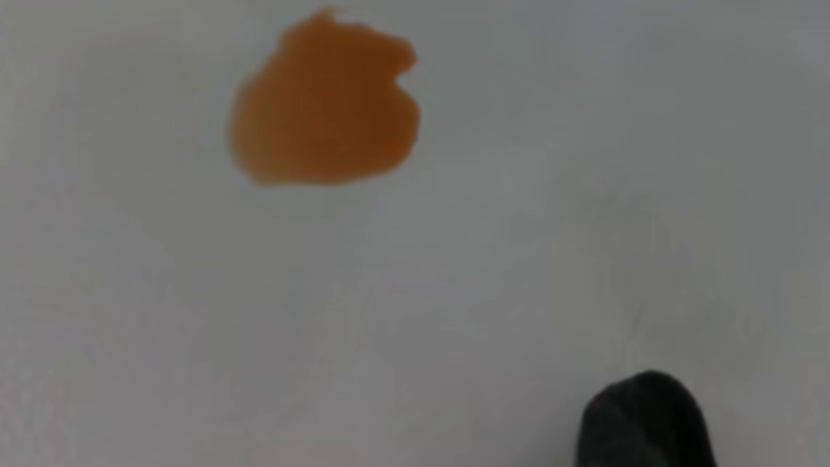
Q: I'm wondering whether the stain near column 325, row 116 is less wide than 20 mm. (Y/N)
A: N
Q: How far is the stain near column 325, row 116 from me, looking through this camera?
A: around 237 mm
